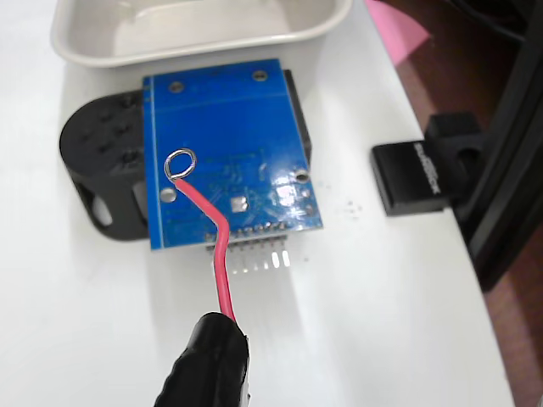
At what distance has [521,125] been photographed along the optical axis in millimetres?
287

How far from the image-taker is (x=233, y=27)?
1.621 ft

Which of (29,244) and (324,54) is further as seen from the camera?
(324,54)

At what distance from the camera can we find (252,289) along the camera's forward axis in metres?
0.359

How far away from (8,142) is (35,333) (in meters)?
0.171

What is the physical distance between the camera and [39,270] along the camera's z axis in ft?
1.180

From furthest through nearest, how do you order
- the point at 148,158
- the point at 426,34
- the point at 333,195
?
the point at 426,34 → the point at 333,195 → the point at 148,158

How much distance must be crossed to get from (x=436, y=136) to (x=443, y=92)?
0.555 meters

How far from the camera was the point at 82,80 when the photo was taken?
0.459m

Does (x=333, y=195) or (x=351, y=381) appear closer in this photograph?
(x=351, y=381)

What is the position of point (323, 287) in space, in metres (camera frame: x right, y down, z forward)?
(0.022, 0.051, 0.361)

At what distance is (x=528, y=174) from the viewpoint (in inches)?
11.56

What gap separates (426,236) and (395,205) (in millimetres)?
30

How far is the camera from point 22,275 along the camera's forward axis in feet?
1.170

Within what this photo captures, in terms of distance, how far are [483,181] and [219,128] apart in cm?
16.5

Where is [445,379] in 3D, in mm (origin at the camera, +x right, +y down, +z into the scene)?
(96, 106, 328)

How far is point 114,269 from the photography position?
1.192 ft

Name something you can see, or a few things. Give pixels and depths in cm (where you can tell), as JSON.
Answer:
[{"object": "black box", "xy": [416, 174], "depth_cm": 39.8}, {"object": "metal tray", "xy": [204, 29], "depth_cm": 49.3}, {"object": "red wire", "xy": [219, 255]}, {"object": "blue circuit board", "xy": [247, 119], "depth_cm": 33.7}]
